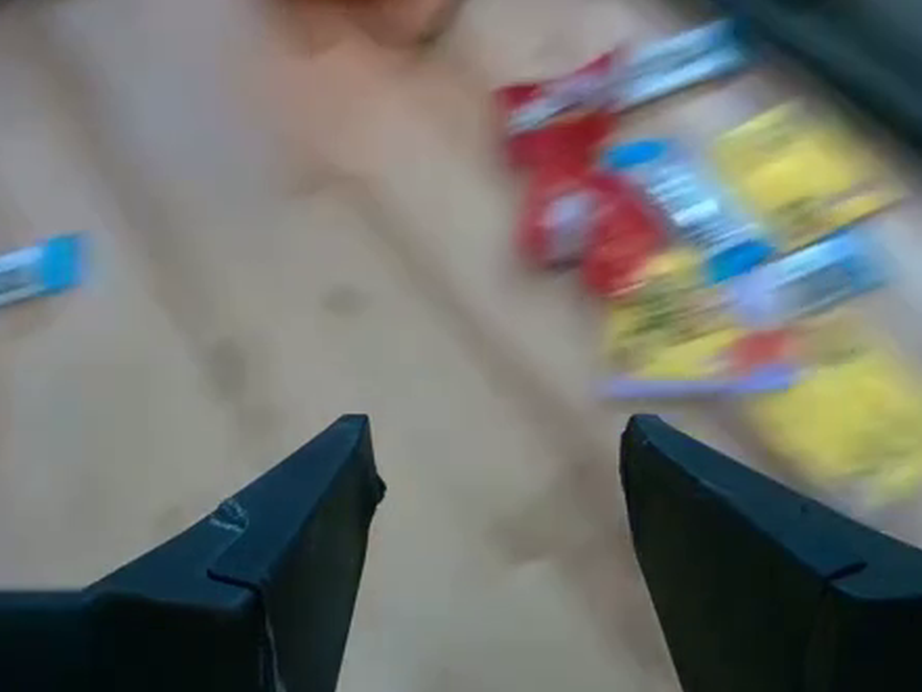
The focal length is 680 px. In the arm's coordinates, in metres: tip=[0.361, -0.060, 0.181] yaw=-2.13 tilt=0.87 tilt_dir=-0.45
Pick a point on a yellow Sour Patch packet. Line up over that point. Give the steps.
Yellow Sour Patch packet: at (795, 164)
Spot straight below the gripper: (535, 602)
Gap right in the picture ≈ 0.146 m
Gap up in the picture ≈ 0.207 m
Picture right, in the arm's axes = (cos(yaw), sin(yaw)) = (cos(-2.13), sin(-2.13)) = (-0.531, -0.848)
Picture up, in the arm's axes = (-sin(yaw), cos(yaw)) = (0.848, -0.531)
Move = gap right * picture right + gap up * picture up = 0.146 * (-0.531, -0.848) + 0.207 * (0.848, -0.531) = (0.098, -0.234) m
New position = tip + move = (0.361, -0.060) + (0.098, -0.234) = (0.459, -0.294) m
Length of the move = sqrt(0.098^2 + (-0.234)^2) = 0.254 m
Lined up to begin with (within 0.02 m)? 0.254 >= 0.02, so no
